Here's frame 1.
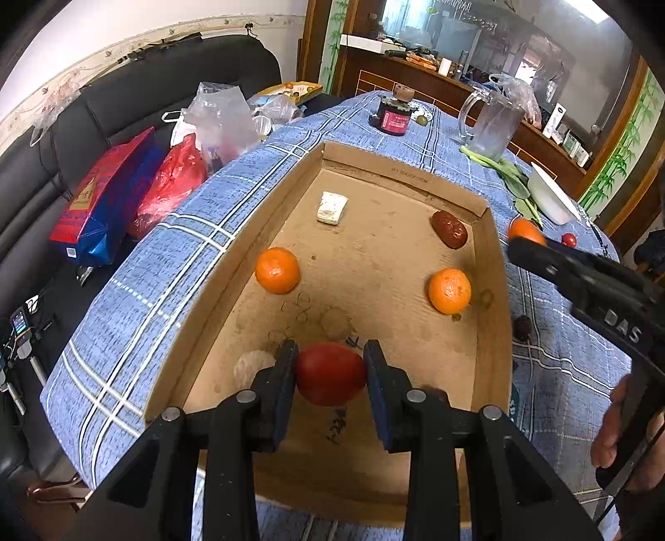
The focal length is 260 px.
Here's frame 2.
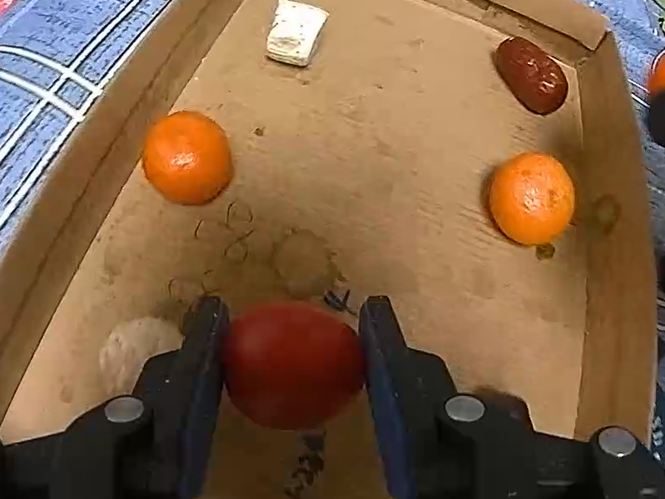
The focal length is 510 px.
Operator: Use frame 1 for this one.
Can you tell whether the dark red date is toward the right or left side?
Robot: right
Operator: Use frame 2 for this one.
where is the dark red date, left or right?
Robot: right
